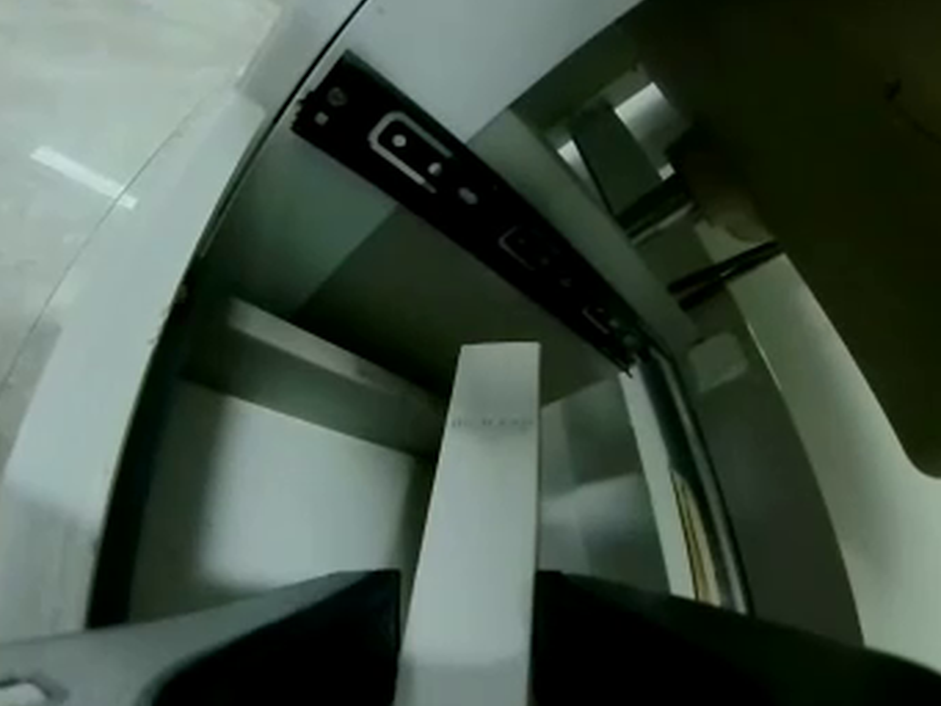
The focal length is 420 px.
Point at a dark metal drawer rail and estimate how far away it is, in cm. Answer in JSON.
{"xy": [464, 188], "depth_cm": 13.8}
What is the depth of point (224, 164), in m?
0.097
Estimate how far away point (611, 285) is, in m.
0.188
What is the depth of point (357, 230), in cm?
15.7
